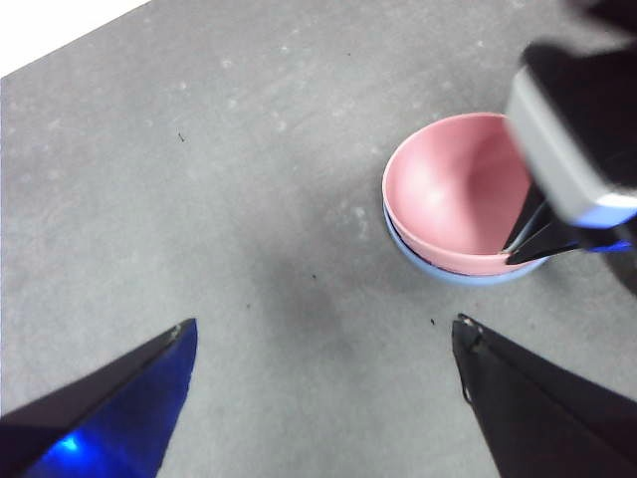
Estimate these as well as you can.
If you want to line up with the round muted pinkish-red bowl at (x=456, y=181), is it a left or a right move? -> right
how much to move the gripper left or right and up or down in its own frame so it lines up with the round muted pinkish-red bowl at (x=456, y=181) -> right by 12.9 cm, down by 3.2 cm
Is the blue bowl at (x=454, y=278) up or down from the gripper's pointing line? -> down
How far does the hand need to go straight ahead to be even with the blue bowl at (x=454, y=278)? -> 25.5 cm
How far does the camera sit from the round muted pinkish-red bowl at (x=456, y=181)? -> 45.0 cm
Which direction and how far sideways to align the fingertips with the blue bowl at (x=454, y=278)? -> right by 11.6 cm
